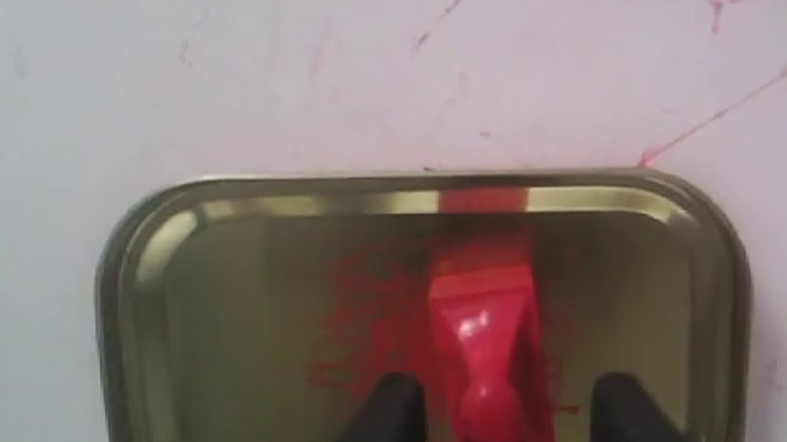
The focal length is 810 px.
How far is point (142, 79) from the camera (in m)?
0.171
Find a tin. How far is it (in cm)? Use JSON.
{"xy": [260, 301], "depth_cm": 17.8}
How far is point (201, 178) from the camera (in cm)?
17.4
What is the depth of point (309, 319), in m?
0.179
